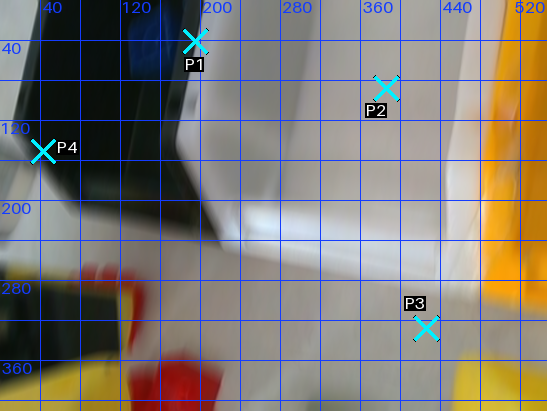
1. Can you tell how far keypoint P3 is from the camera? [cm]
22.1
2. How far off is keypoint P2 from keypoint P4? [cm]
18.8
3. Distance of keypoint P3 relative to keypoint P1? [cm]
16.4
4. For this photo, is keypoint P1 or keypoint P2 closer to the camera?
keypoint P1
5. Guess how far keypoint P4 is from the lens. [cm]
26.9
